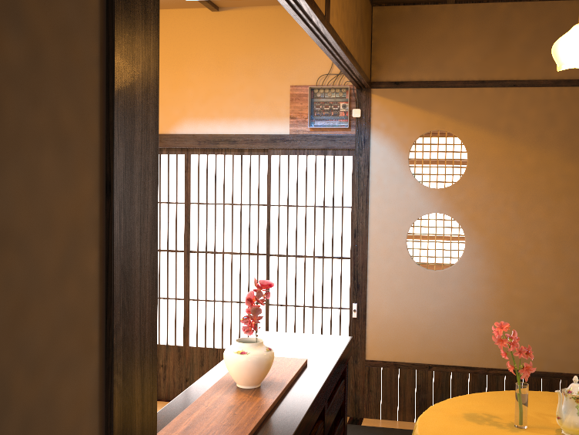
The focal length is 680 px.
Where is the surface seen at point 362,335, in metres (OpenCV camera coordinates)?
(0.54, 0.88, 5.06)

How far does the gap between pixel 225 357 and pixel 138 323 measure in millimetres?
1296

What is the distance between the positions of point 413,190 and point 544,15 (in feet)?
4.95

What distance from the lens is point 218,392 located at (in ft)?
8.08

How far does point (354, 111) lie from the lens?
4.97m

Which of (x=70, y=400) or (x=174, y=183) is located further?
(x=174, y=183)

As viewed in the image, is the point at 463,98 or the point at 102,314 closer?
the point at 102,314

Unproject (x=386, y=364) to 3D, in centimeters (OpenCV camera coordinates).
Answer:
(72, 109, 503)

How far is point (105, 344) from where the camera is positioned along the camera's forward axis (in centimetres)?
116

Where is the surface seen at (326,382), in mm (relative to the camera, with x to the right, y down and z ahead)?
(145, 652, 2691)

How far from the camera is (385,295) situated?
502 cm

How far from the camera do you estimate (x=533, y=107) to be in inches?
186

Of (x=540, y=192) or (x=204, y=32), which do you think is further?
(x=204, y=32)

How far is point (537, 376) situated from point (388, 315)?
113cm

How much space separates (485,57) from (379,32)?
2.54 feet

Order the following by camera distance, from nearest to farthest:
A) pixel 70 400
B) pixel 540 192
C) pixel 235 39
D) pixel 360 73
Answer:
1. pixel 70 400
2. pixel 360 73
3. pixel 540 192
4. pixel 235 39

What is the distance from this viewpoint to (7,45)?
883 millimetres

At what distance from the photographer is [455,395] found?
4931 millimetres

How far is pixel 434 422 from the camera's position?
3.02 metres

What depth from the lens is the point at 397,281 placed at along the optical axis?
4.99 meters

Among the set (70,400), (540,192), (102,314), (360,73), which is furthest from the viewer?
(540,192)

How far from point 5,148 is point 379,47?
4.34 m

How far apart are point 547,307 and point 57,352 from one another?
171 inches
